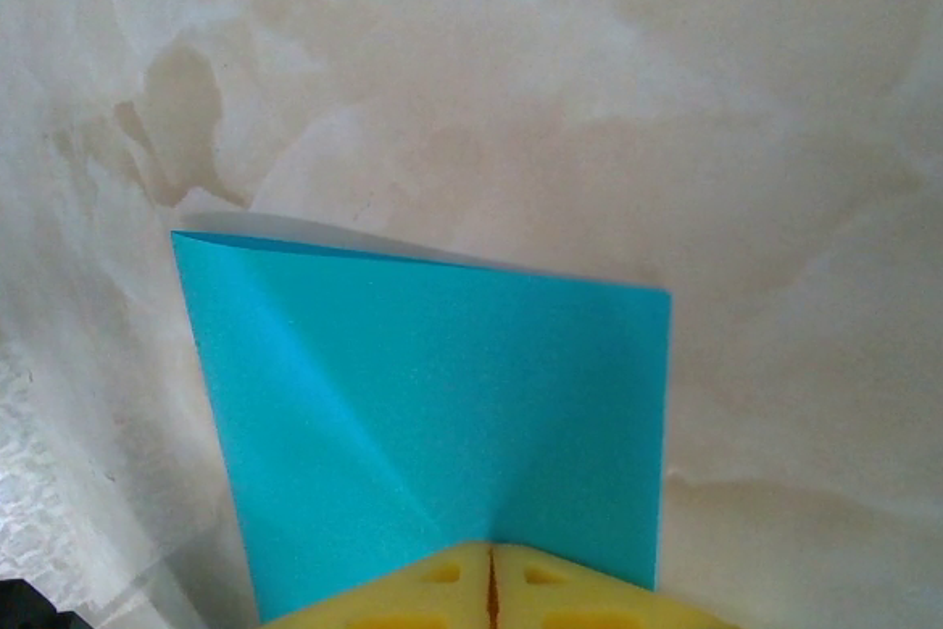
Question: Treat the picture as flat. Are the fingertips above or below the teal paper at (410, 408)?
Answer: The fingertips appear below the teal paper at (410, 408) in the picture.

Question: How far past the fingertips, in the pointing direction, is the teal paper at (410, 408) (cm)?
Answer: Approximately 1.0 cm.

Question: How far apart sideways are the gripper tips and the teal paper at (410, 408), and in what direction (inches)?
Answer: My estimate is 0.5 in left.

